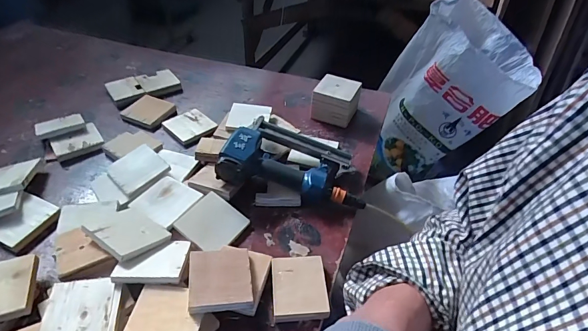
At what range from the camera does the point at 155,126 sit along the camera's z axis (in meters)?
0.805

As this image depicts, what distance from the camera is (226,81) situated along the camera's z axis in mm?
947

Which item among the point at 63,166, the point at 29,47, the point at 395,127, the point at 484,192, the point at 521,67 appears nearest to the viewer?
the point at 484,192

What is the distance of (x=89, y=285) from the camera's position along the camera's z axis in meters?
0.502

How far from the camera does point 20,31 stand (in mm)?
1019

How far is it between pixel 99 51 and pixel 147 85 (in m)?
0.251

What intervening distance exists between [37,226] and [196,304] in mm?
316

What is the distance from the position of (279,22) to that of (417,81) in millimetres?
815

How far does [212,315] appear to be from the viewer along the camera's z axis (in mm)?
493

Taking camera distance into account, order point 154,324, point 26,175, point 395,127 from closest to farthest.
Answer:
point 154,324
point 26,175
point 395,127

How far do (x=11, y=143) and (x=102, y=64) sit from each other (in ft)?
1.107

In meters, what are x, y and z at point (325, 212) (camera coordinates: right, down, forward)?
(0.056, 0.083, 0.653)

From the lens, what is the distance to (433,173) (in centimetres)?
154.8

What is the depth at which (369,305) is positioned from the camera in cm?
31.2

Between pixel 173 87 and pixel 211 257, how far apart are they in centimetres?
50.7

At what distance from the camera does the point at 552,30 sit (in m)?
1.194

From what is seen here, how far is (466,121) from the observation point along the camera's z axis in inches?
45.58

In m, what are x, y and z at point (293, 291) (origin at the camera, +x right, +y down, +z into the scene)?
(0.000, 0.176, 0.518)

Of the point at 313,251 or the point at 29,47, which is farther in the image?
the point at 29,47

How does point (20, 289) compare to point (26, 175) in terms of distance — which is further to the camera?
point (26, 175)

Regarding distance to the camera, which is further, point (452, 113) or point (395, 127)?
point (395, 127)

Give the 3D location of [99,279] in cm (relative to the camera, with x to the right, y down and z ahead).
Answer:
(-26.7, 15.6, 50.8)

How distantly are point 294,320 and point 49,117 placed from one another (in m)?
0.682
